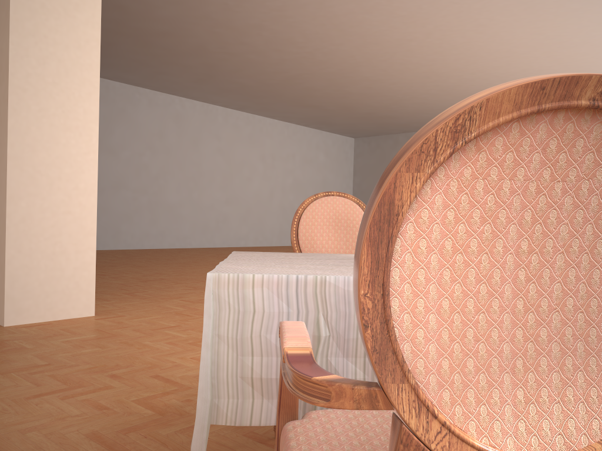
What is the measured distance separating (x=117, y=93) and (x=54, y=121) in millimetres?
9281

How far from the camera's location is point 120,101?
12.5 m

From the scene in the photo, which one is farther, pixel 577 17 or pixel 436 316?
pixel 577 17

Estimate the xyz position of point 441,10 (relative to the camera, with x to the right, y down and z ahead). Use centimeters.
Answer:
(210, -330, 777)

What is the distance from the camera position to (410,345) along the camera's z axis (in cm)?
53

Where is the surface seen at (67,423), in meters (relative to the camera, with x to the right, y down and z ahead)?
(-0.88, 0.72, 1.97)

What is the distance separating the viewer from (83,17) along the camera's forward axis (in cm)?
397

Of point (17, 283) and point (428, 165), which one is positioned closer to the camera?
point (428, 165)

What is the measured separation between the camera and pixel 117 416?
2049 mm

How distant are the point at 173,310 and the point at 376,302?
4.13 m

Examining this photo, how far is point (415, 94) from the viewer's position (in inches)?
502

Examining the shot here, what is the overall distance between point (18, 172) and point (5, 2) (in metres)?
1.19

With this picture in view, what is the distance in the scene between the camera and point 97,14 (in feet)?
13.3

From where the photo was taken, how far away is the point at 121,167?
12548 mm

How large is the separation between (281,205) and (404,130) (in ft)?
16.3

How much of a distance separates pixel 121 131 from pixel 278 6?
6239 millimetres

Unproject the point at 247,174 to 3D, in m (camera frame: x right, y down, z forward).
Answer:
(-1.61, -1.71, 15.60)

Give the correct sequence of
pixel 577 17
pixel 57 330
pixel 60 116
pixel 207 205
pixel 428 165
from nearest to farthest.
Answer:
pixel 428 165 < pixel 57 330 < pixel 60 116 < pixel 577 17 < pixel 207 205

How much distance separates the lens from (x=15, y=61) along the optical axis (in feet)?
11.9

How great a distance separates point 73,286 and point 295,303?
3.41 meters

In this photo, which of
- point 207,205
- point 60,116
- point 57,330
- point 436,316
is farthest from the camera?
point 207,205

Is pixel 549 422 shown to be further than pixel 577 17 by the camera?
No

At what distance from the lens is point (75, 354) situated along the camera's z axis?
116 inches
